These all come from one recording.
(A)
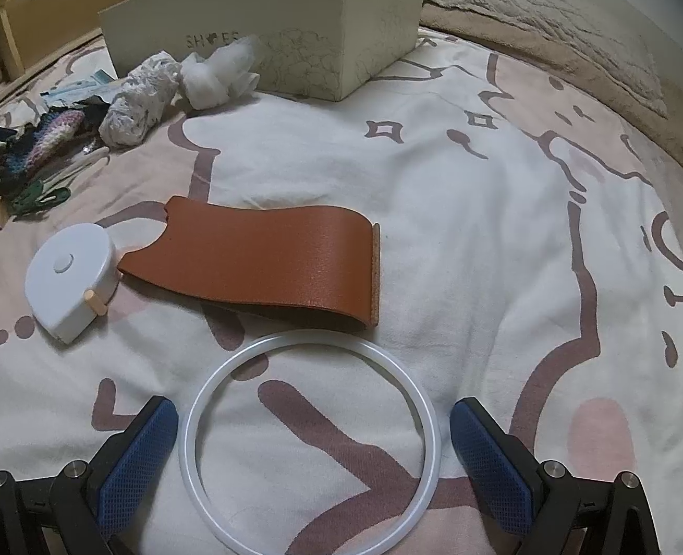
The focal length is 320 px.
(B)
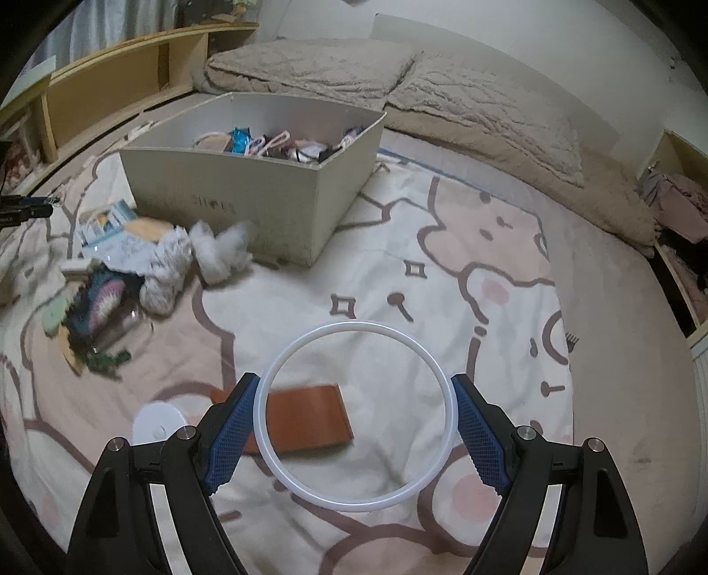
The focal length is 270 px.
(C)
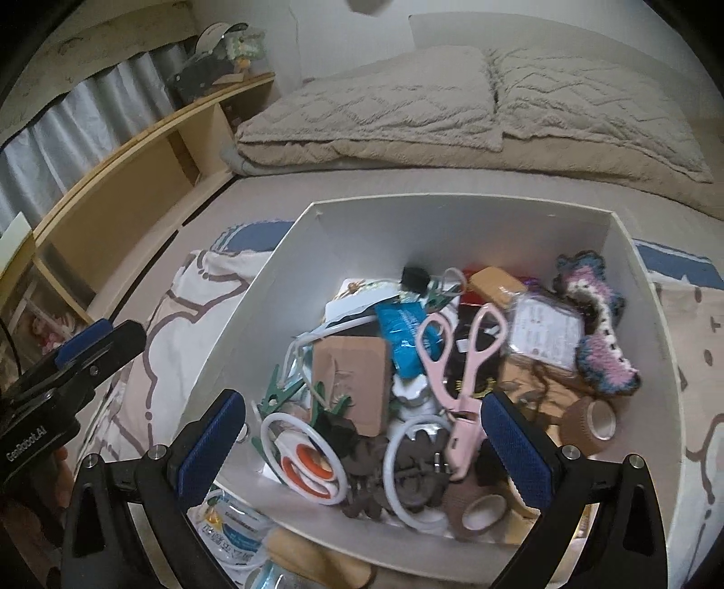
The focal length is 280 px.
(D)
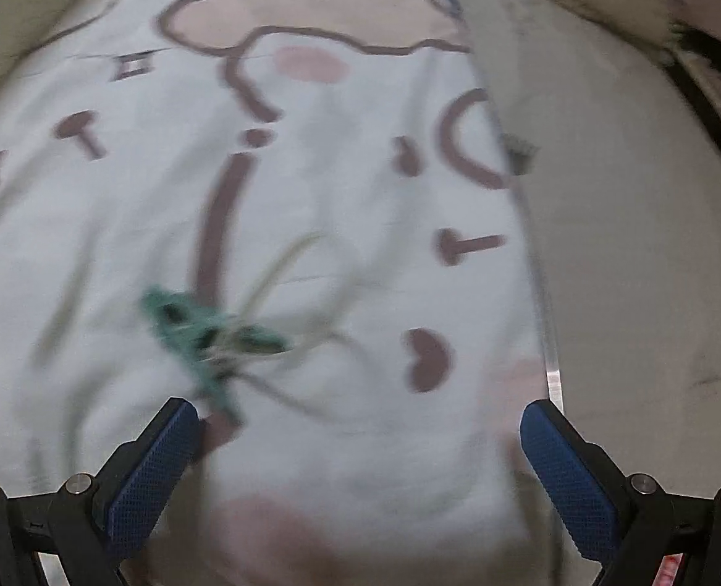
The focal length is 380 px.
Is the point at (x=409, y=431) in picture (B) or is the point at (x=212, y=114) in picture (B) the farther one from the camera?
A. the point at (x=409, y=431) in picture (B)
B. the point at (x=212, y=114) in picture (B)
B
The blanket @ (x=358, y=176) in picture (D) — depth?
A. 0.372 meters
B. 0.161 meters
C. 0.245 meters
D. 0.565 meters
B
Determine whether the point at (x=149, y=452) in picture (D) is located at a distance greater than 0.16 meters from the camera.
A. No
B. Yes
A
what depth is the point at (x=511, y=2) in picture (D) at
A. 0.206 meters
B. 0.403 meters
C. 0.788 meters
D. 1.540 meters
B
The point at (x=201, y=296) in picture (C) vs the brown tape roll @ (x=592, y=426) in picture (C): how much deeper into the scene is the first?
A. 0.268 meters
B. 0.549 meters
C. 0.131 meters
A
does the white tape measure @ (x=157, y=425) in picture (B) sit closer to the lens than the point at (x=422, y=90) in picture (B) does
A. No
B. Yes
B
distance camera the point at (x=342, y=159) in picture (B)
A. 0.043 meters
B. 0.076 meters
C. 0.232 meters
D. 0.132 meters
C
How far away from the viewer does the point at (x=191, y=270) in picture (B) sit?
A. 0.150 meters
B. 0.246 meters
B
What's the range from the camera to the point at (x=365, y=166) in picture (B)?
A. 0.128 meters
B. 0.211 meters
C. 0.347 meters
C
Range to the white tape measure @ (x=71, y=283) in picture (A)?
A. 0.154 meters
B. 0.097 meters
B
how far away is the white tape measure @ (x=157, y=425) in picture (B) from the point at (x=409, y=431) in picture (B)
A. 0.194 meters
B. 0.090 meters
A
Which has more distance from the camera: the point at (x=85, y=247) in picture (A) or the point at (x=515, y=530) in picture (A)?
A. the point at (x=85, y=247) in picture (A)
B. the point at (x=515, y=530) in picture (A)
A
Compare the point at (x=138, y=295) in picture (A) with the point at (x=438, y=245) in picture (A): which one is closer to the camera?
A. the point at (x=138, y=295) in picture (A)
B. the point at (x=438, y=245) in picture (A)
A
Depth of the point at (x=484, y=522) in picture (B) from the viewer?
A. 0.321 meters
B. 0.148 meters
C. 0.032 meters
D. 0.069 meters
B
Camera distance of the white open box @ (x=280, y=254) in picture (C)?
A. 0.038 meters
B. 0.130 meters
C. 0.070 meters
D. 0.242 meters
D
